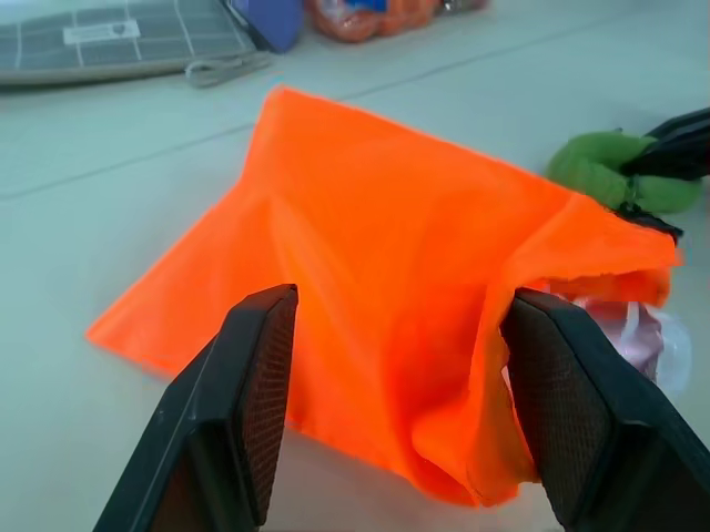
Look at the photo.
range delta pixel (698, 194) minus the tube located at (649, 338):
0.119 m
d(pixel (153, 365), pixel (272, 464)):
0.095 m
pixel (347, 37) depth from viewpoint:
0.385 m
camera-to-pixel (373, 57) distance:
0.378 m
true distance pixel (27, 45) to the tube located at (649, 338):
0.429 m
